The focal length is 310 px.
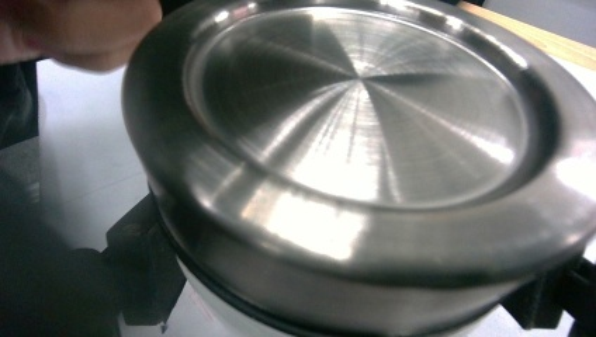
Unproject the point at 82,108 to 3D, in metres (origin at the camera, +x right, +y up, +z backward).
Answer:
(-0.217, 0.060, -0.306)

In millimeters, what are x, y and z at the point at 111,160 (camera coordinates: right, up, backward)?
(-157, 6, -257)

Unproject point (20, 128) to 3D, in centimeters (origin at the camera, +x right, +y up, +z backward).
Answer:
(-24.6, 3.5, -26.9)

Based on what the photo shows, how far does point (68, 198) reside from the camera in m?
0.233

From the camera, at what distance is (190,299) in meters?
0.178

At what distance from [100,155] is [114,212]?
0.071 metres

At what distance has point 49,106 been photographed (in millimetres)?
309

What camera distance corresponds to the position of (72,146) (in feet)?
0.890

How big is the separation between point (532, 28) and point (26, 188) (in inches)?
22.41

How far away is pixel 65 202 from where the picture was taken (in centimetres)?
23.0

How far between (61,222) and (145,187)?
6.1 cm

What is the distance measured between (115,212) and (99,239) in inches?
0.85

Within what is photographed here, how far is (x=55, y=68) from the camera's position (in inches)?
14.08

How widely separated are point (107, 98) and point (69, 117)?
0.127ft

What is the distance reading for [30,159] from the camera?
26.0 centimetres

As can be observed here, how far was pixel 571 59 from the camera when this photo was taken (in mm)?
344

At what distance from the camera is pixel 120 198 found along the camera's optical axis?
231 mm

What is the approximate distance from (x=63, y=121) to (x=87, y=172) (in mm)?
85
